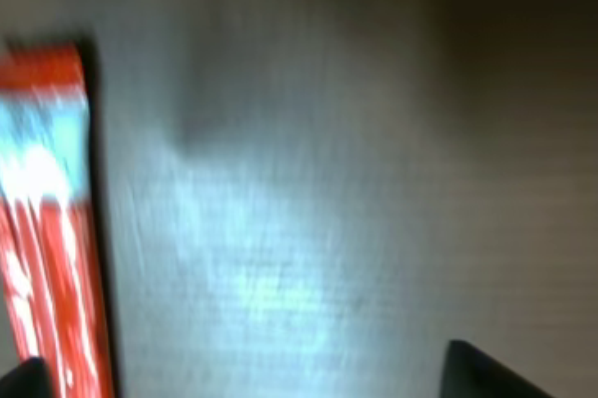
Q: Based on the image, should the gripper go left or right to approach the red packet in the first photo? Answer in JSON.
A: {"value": "left"}
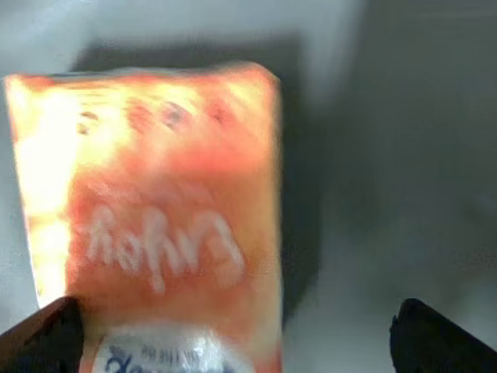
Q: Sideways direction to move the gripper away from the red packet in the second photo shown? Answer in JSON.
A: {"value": "right"}
